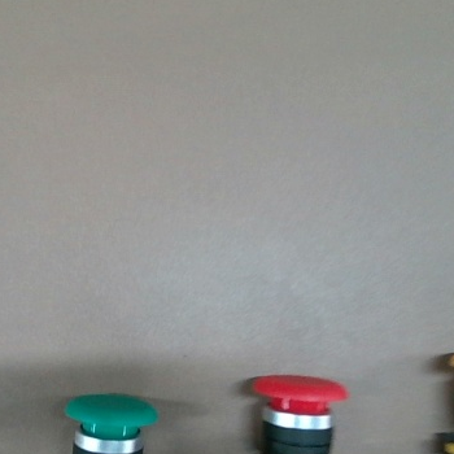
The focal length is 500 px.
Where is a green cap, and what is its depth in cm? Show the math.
Pixel: (109, 415)
Edges: (70, 417), (157, 417)
Span in the image = 157 − 70 = 87 px
Actual span ≈ 3.5 cm
Depth = focal length × actual span ÷ span in the image = 500 × 3.5 ÷ 87 = 20.1 cm
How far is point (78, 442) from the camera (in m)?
0.203
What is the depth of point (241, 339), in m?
0.228
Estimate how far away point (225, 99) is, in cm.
23.8
